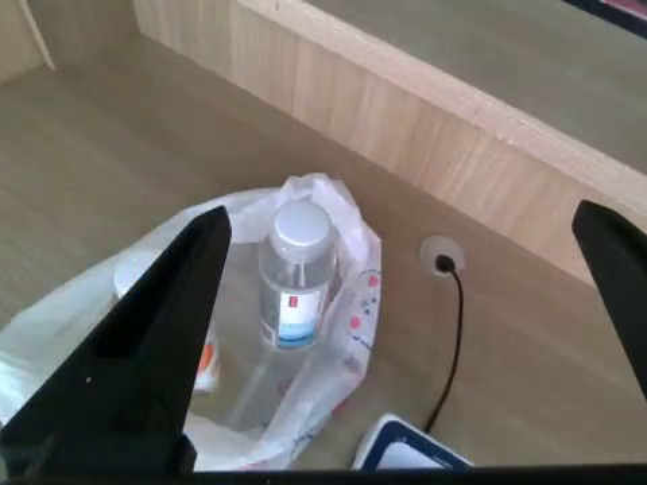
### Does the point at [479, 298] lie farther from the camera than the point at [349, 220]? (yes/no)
Yes.

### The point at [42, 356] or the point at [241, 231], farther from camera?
point at [241, 231]

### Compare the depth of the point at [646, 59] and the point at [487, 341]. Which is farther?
point at [487, 341]

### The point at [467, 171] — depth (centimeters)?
49.9

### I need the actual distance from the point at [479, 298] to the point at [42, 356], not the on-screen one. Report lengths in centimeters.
41.7

